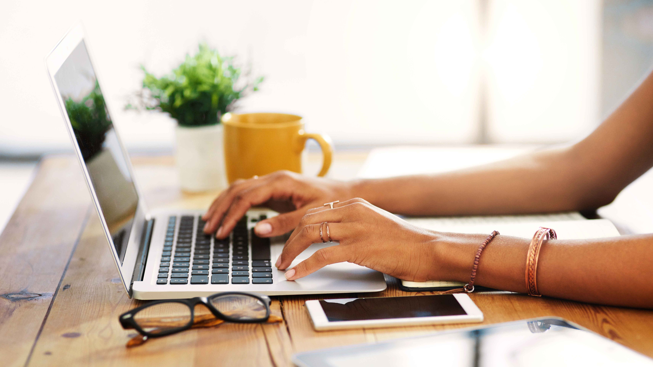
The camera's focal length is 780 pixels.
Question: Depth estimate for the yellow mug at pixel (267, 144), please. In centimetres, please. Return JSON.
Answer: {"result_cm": 91.7}

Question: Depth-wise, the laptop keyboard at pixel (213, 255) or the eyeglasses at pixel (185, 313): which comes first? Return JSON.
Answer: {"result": "eyeglasses"}

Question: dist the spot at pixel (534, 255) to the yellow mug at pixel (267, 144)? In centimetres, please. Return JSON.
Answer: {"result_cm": 36.9}

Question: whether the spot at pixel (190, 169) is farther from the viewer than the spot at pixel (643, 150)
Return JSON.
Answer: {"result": true}

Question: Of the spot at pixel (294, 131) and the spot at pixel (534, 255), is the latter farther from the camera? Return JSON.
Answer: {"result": false}

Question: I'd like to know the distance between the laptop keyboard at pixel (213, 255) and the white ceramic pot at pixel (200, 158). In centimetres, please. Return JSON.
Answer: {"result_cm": 26.0}

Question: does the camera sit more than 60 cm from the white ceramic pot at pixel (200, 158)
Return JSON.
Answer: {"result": true}

